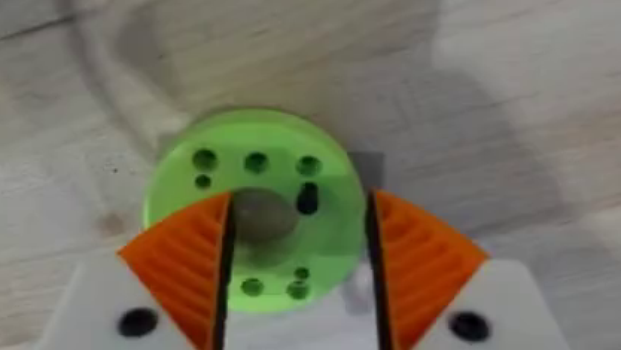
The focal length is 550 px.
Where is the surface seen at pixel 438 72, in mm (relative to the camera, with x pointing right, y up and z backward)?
(48, 38, -207)

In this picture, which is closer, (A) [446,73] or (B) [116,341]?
(B) [116,341]

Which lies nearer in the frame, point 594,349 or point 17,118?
point 17,118

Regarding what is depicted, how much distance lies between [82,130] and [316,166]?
0.095m

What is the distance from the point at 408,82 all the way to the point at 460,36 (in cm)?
2.4

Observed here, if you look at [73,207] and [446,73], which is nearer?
[446,73]

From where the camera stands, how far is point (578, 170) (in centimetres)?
22.6

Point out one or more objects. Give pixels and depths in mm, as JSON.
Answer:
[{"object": "green disc", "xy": [256, 207], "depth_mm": 225}]

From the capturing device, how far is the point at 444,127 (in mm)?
217

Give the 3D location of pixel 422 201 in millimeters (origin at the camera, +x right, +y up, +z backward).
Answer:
(47, -11, -232)

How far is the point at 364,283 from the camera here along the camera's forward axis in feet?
0.821

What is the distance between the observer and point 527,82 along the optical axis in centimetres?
20.9

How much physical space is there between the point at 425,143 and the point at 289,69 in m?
0.062

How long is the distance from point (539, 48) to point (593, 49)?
0.77 inches

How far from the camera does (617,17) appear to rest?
0.653 ft

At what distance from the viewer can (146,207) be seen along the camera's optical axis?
0.704ft

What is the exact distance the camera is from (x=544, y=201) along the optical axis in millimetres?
233

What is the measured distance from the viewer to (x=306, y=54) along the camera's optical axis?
20.3cm
